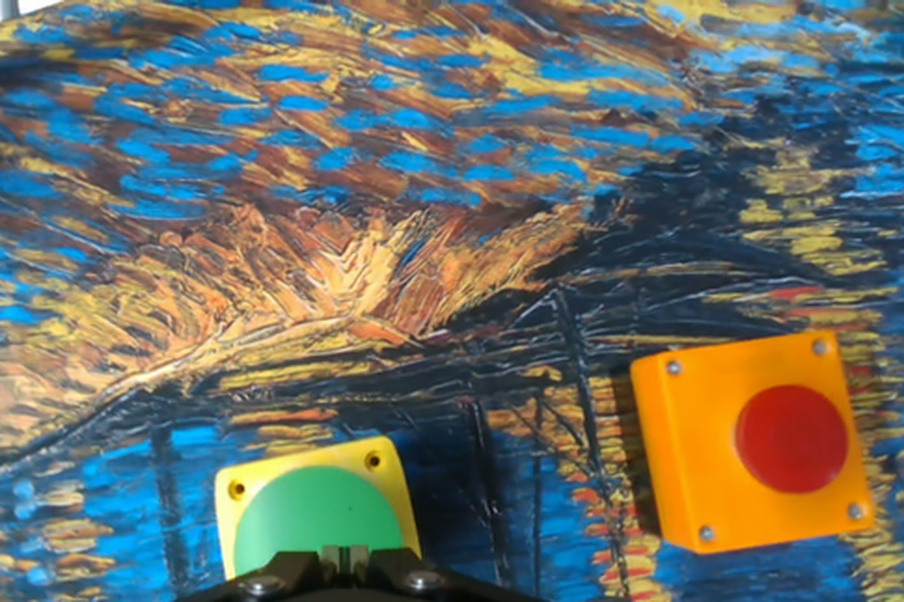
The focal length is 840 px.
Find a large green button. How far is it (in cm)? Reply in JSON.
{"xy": [315, 507], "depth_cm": 29.6}
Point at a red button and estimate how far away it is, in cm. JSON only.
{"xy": [755, 444], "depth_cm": 30.3}
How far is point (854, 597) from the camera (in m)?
0.38
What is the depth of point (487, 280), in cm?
39.8
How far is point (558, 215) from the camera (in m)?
0.40
